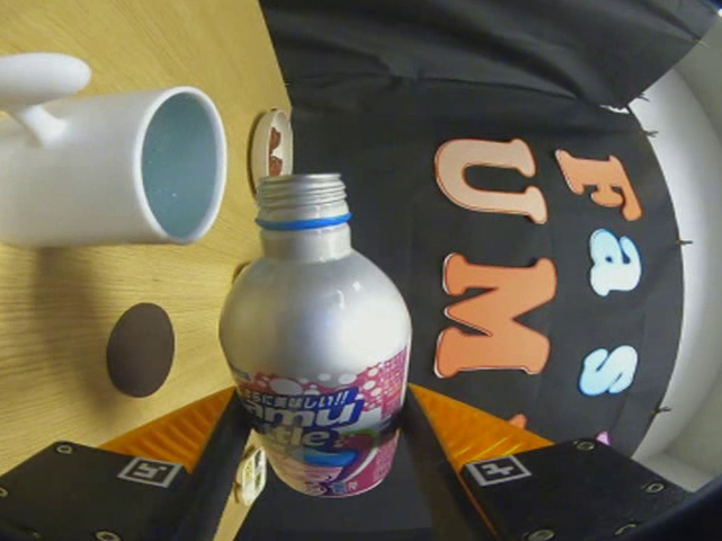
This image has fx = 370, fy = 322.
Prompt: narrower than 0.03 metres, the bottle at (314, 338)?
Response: no

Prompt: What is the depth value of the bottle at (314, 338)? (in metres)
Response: 0.101 metres

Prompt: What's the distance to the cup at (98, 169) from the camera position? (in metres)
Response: 0.100 metres

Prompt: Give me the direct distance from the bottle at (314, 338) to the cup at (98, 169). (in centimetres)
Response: 9.1 centimetres

